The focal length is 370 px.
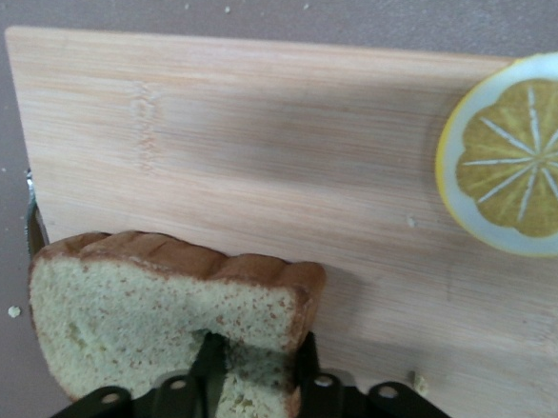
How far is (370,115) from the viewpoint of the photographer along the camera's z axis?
0.121m

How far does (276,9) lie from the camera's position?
12.7 centimetres

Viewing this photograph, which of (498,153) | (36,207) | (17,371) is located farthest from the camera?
(17,371)

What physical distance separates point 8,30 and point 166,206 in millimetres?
99

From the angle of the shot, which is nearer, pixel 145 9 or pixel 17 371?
pixel 145 9

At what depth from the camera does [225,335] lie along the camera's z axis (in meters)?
0.144

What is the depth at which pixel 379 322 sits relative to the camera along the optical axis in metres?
0.140

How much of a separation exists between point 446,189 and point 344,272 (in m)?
0.048

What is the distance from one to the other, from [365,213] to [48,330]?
16.4 cm

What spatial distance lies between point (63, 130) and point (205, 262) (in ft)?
0.292

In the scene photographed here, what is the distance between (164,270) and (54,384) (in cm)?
17.6

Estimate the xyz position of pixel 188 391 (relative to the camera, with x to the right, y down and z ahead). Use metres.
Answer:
(-0.028, 0.056, 0.111)

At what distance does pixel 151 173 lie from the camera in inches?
6.16

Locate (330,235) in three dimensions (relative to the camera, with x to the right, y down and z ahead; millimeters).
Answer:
(19, 10, 137)

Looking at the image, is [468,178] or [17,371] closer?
[468,178]

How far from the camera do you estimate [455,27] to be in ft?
0.362

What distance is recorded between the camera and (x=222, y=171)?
0.145m

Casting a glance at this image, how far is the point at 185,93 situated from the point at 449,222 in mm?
106

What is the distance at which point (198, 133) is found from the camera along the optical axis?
144 millimetres

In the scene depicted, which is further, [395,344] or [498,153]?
[395,344]

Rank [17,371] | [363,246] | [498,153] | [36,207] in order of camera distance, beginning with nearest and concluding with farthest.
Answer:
[498,153] < [363,246] < [36,207] < [17,371]

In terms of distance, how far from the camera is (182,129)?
14.5 cm

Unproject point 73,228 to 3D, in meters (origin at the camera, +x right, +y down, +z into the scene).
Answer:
(-0.102, 0.009, 0.183)
